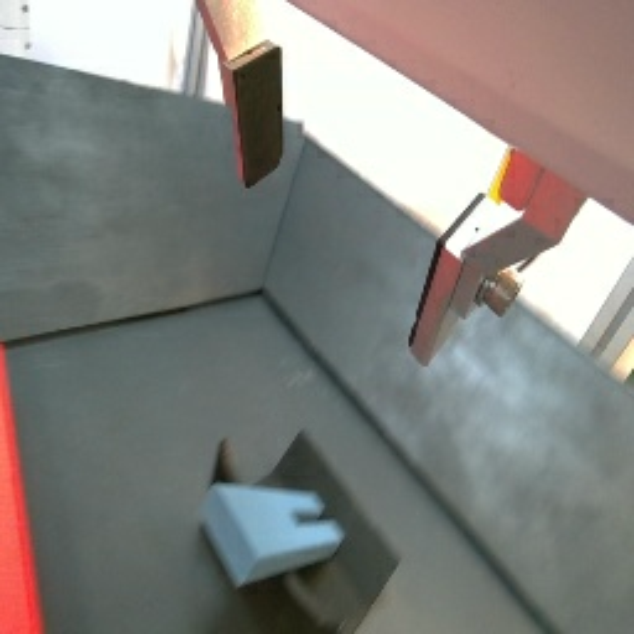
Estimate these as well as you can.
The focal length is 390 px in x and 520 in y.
What's the additional depth of the spot at <382, 105> compared with the spot at <565, 553>? Round it. about 29cm
i need the depth for the spot at <595, 293>
Round it. about 49cm
Please tell me the depth of the spot at <144, 375> as seen from the camera. Round it. about 40cm
What's the distance from my viewpoint to the spot at <236, 97>? Round it. about 13cm
Based on this photo, what's the distance between the spot at <144, 375> and the spot at <595, 293>? Round it. about 55cm
